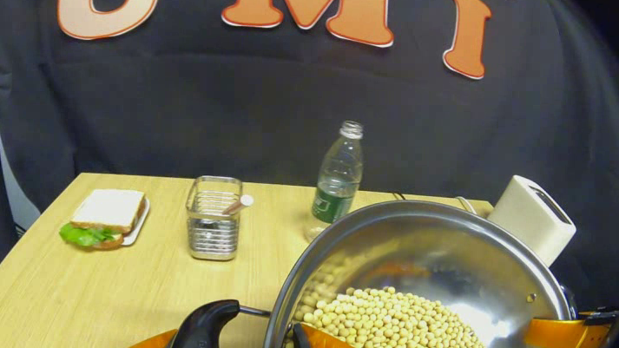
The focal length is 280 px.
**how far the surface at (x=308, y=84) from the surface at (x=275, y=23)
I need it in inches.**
Just about 5.7 in.

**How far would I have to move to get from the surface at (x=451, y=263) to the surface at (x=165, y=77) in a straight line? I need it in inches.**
~21.3 in

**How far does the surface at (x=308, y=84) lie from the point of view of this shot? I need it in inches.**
I'd say 19.9 in.

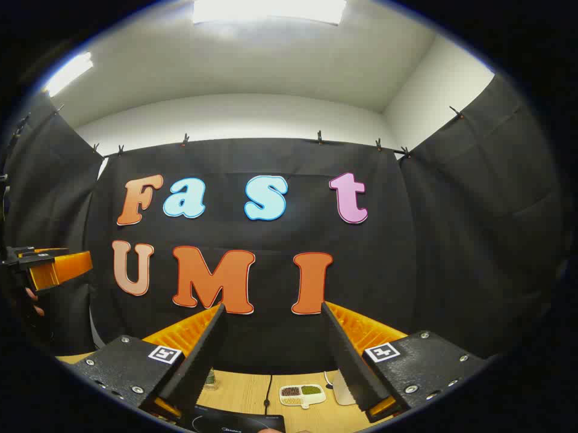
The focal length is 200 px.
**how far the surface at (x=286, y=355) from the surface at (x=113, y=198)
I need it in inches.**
Just about 44.1 in.

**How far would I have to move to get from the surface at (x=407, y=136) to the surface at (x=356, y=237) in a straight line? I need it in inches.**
~71.0 in

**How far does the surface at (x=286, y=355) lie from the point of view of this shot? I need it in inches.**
I'd say 21.0 in.

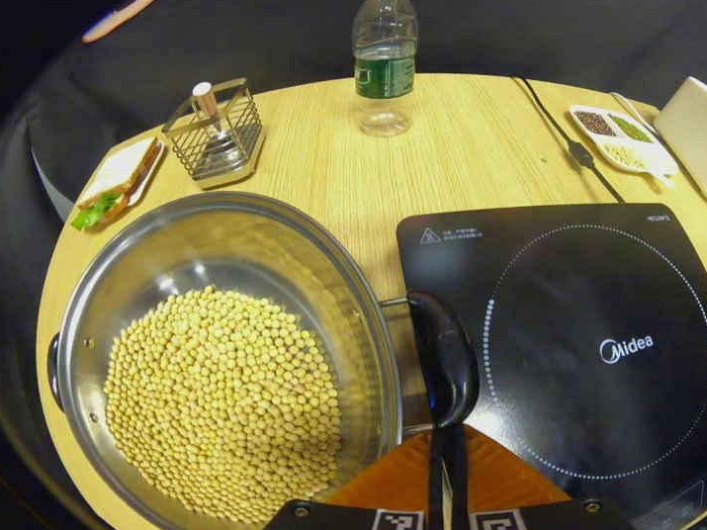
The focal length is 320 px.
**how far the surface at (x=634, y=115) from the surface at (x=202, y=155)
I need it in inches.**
Just about 27.2 in.

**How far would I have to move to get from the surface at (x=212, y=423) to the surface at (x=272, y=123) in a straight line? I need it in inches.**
~15.5 in

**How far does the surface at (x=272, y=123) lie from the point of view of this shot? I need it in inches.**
I'd say 15.2 in.

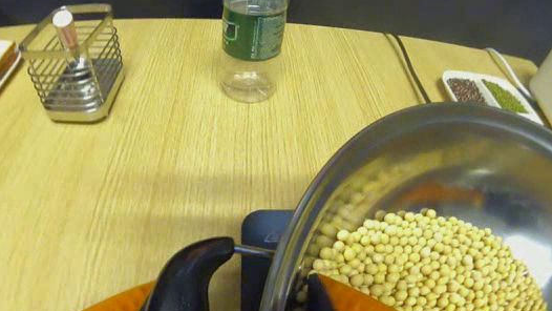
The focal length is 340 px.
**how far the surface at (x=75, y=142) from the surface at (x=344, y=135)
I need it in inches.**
Just about 10.1 in.

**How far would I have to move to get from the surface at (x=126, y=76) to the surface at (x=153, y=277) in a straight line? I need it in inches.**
~10.1 in

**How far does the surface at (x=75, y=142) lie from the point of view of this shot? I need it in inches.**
I'd say 10.7 in.

